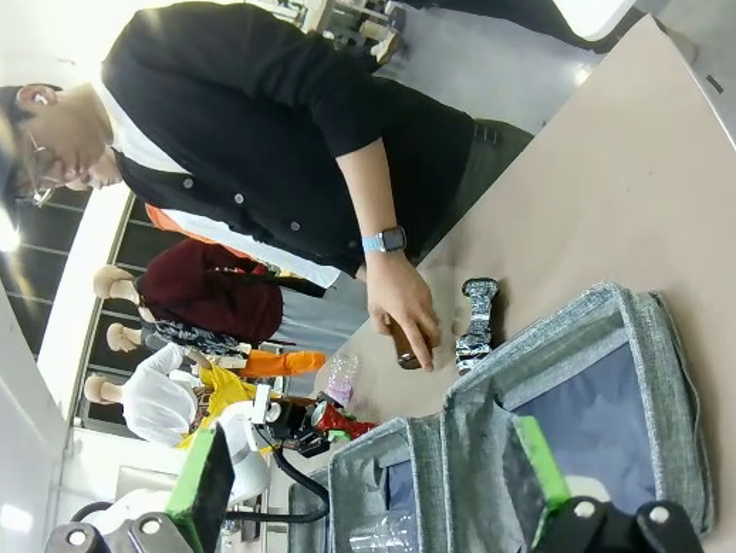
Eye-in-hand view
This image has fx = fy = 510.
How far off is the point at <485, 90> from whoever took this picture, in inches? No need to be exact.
106in
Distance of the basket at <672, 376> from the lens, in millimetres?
339mm
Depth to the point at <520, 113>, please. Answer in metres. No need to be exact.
2.32m
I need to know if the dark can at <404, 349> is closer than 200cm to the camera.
yes
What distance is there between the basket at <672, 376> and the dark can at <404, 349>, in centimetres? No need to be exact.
49cm
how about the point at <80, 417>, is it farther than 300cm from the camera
yes
